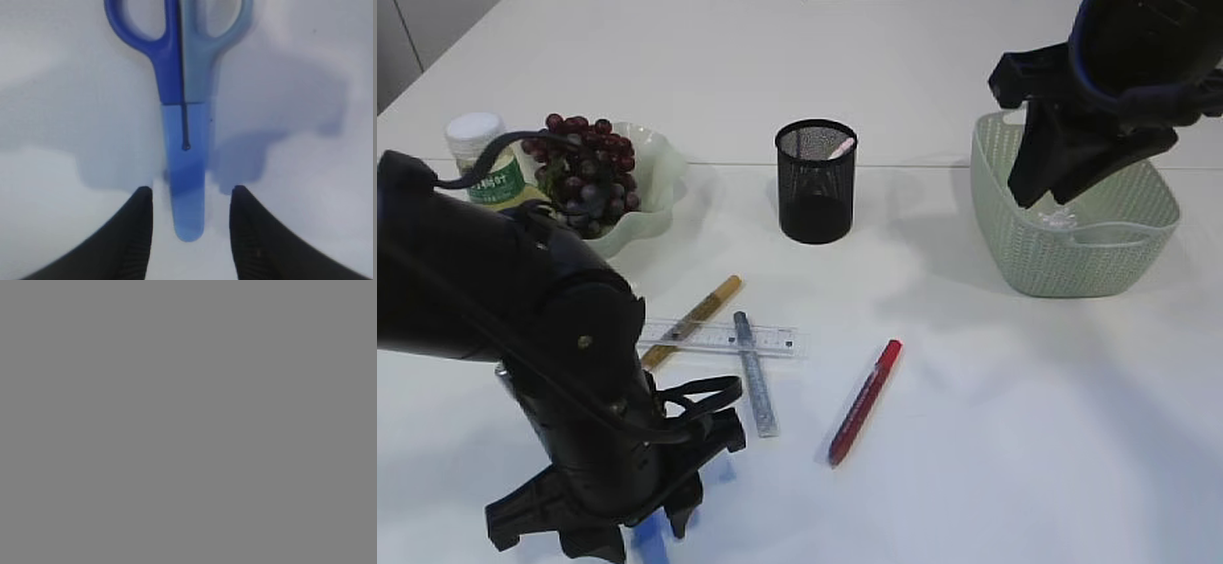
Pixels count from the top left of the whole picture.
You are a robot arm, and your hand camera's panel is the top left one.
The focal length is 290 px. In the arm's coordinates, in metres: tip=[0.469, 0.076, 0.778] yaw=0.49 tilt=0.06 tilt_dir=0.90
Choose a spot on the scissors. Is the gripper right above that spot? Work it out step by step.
Scissors: at (183, 116)
Where the gripper would land: (191, 196)
Gap right in the image: about -0.003 m
Gap up in the image: about 0.037 m
Image right, in the arm's axes = (cos(yaw), sin(yaw)) = (cos(0.49), sin(0.49)) = (0.882, 0.471)
Image up, in the arm's axes = (-sin(yaw), cos(yaw)) = (-0.471, 0.882)
Move = gap right * image right + gap up * image up = -0.003 * (0.882, 0.471) + 0.037 * (-0.471, 0.882) = (-0.020, 0.031) m
New position = tip + move = (0.469, 0.076) + (-0.020, 0.031) = (0.449, 0.107) m
Distance to move = sqrt((-0.020)^2 + 0.031^2) = 0.037 m
Lined up (within 0.02 m)? 0.037 >= 0.02, so no
